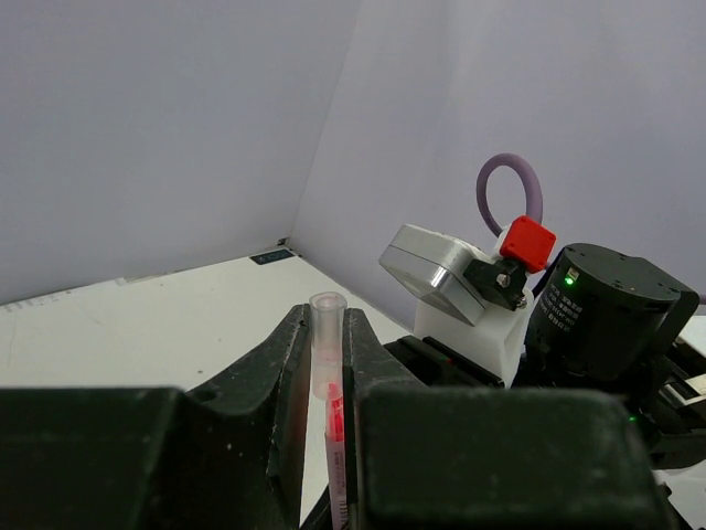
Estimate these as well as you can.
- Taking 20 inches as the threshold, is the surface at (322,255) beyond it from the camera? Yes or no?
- Yes.
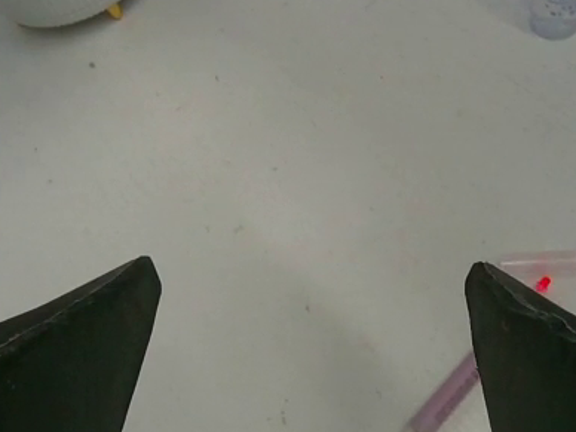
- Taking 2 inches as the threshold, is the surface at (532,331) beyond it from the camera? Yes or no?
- Yes.
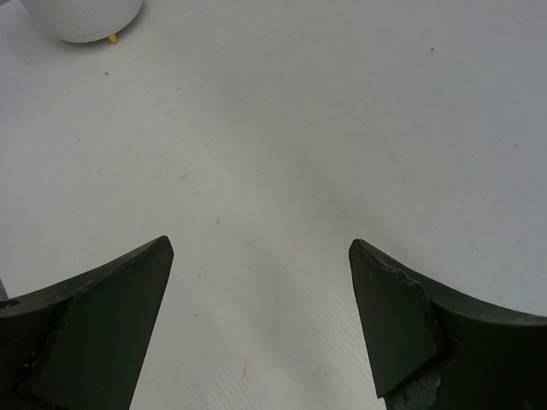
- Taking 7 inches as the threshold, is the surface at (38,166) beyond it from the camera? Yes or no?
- Yes.
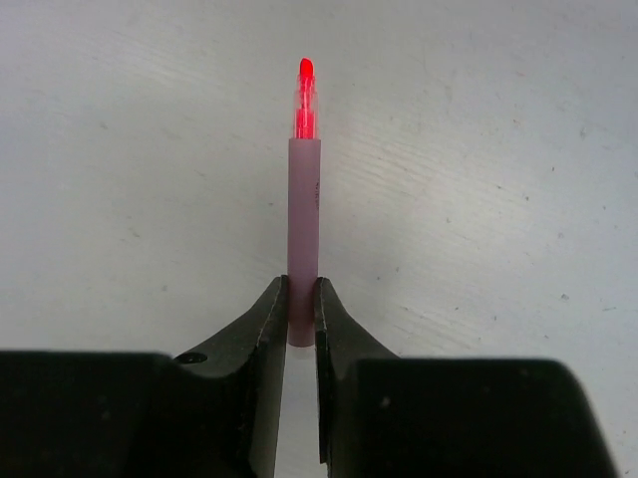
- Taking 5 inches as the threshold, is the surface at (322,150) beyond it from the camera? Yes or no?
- Yes.
